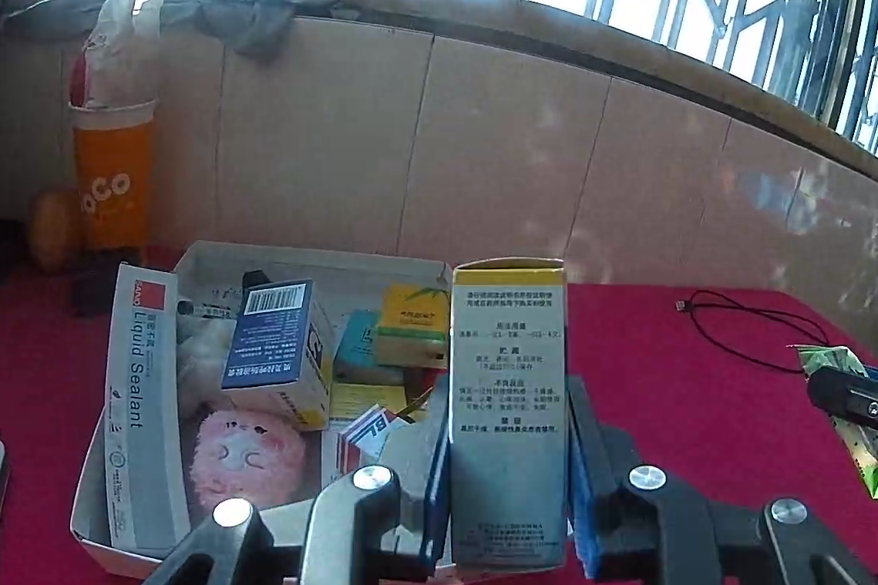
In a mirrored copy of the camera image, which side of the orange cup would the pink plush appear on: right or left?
left
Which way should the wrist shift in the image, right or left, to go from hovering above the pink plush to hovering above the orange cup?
left
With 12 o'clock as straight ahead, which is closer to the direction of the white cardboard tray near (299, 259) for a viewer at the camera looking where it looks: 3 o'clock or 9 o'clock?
9 o'clock
